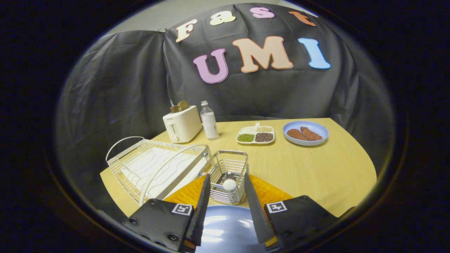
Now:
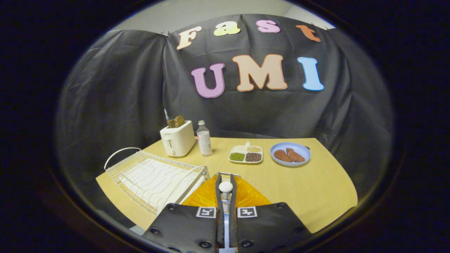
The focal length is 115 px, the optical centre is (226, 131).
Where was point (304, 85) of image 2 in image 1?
[310, 63]
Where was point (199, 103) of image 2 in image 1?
[204, 89]
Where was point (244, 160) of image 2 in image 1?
[253, 140]
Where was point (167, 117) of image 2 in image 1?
[172, 106]
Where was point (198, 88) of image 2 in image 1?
[201, 74]
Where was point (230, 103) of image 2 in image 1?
[235, 86]
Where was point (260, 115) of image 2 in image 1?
[268, 96]
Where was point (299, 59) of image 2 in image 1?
[299, 40]
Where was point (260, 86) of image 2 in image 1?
[265, 66]
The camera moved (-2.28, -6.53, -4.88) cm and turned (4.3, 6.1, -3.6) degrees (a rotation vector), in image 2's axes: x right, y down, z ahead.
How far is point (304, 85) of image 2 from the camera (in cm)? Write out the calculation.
In image 1: (310, 63)
Lens distortion: too large to triangulate
Estimated depth ≈ 59.9 cm
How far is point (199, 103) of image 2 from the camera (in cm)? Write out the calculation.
In image 1: (204, 89)
Lens distortion: too large to triangulate
Estimated depth ≈ 93.9 cm
